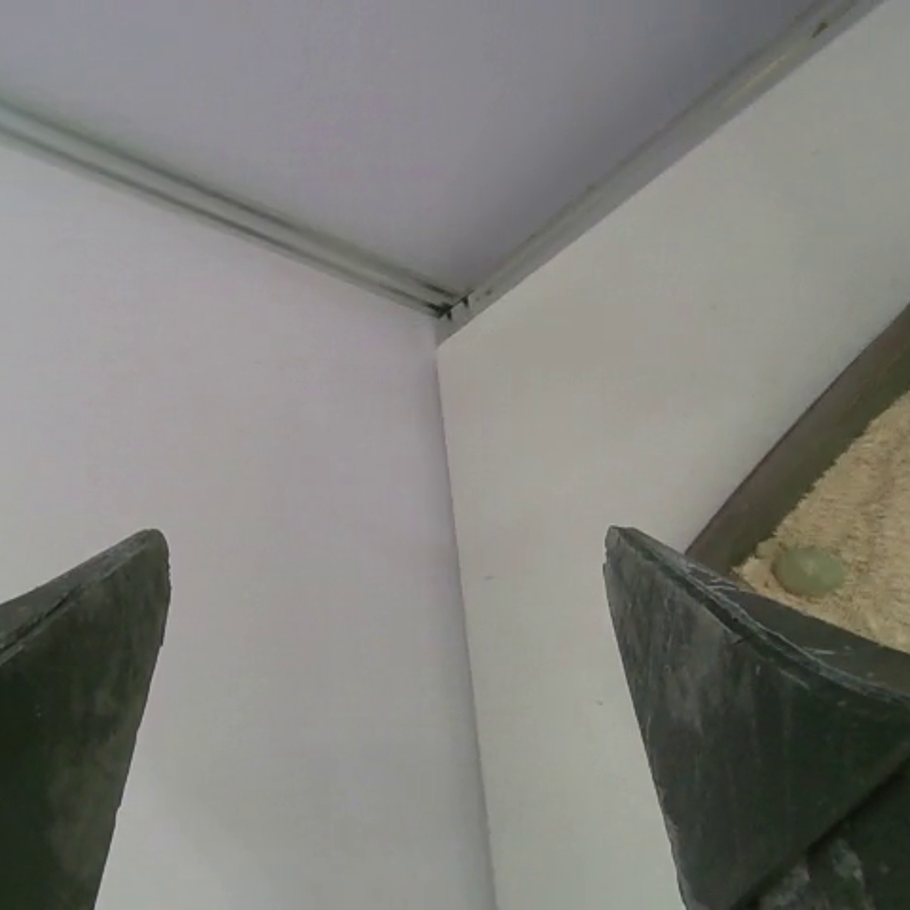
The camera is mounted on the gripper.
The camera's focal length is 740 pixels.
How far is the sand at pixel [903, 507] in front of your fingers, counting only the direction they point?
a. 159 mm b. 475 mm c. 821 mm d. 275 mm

a

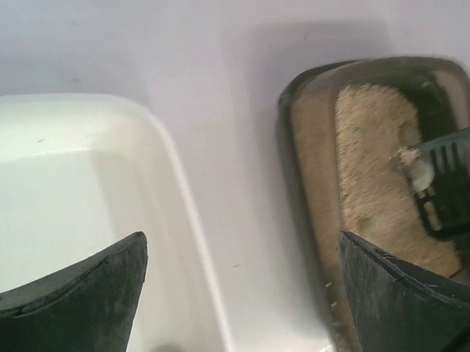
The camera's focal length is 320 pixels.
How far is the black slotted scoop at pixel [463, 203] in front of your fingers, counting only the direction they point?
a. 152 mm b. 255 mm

a

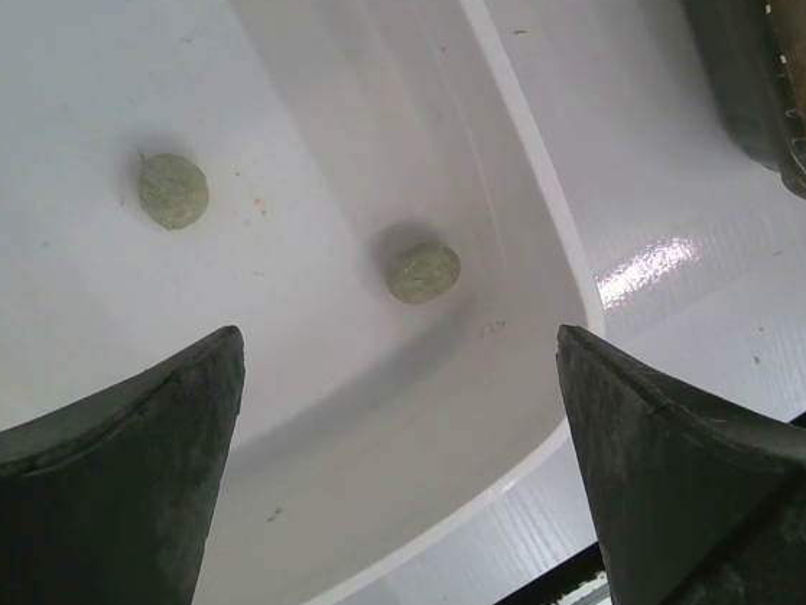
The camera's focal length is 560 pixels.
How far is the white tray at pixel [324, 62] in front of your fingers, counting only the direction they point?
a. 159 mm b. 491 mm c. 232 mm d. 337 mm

a

